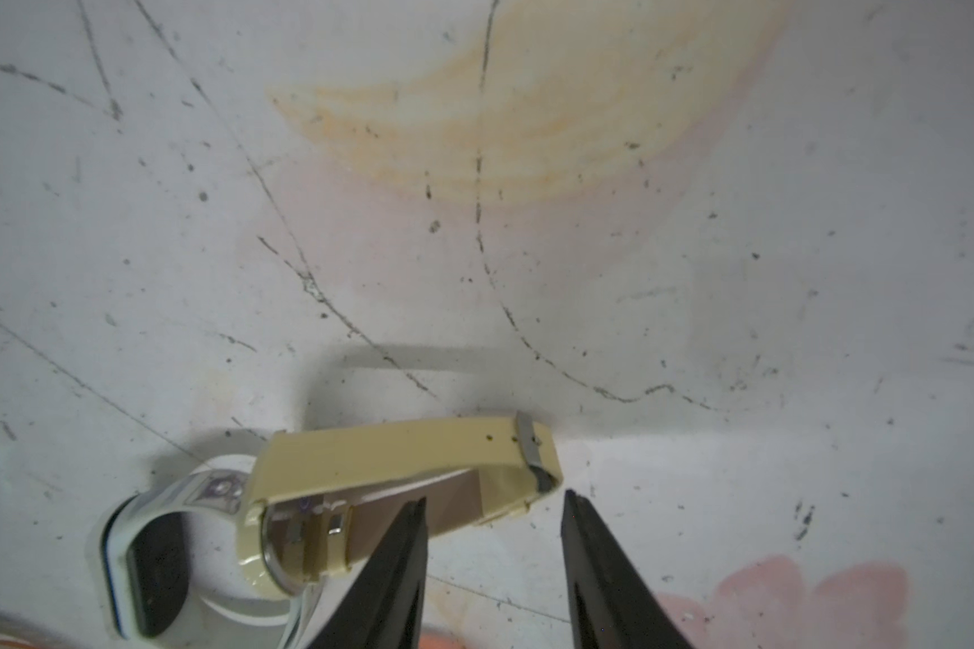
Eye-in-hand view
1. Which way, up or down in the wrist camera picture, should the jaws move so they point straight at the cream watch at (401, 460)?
up
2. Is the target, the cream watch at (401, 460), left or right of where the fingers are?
left
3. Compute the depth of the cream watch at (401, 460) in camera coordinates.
92 mm
